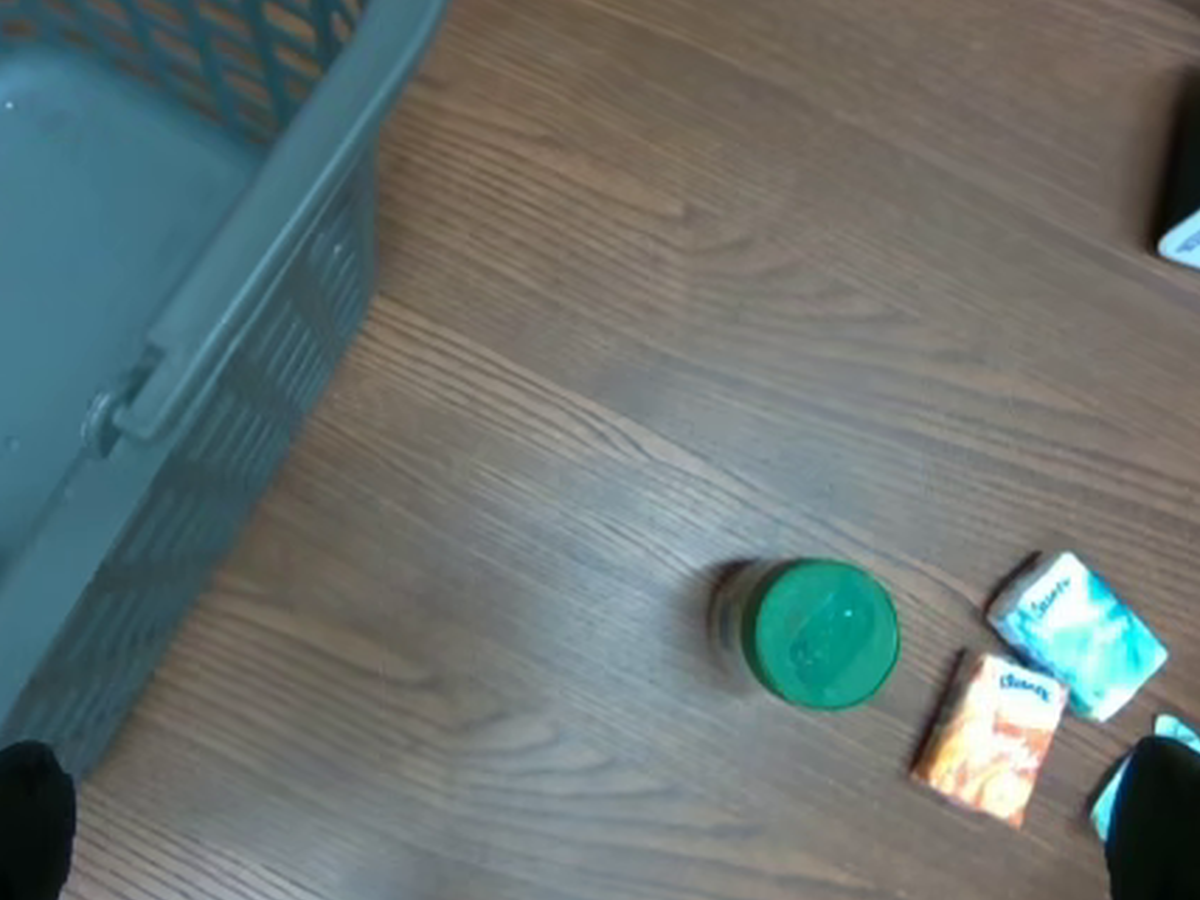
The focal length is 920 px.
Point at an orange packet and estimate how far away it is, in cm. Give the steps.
Location: (987, 749)
Endpoints: (963, 806), (1018, 668)
Apparent size = sqrt((1018 - 963)**2 + (806 - 668)**2) = 149 px
True size ~ 7.4 cm
Depth = focal length * true size / apparent size = 920 * 7.4 / 149 = 45.7 cm
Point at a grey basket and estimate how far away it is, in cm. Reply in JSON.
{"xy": [18, 248], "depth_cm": 46.8}
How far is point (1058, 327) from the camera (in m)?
0.51
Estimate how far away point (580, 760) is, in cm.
46.5
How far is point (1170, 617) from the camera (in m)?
0.50
